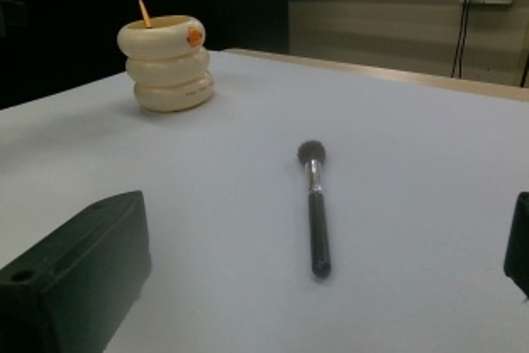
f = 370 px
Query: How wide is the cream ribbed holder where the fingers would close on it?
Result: ~9.6 centimetres
